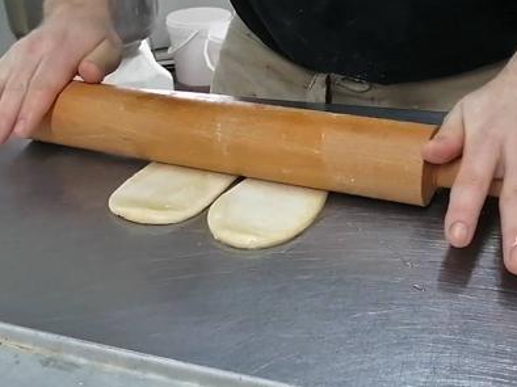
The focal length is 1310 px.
If you measured straight from the flattened dough piece at pixel (x=167, y=193) to the wooden rolling pin at pixel (x=251, y=141) with a ruler, what would you get?
=> 82 millimeters
What's the as-the-crow-flies distance from point (x=450, y=158) to point (x=274, y=20)?
=> 328 millimeters
For this image, determine the depth of the wooden rolling pin.
=> 1052 millimeters
For point (x=274, y=20) and point (x=471, y=277), how much farther from the camera is the first?
=> 300 millimeters
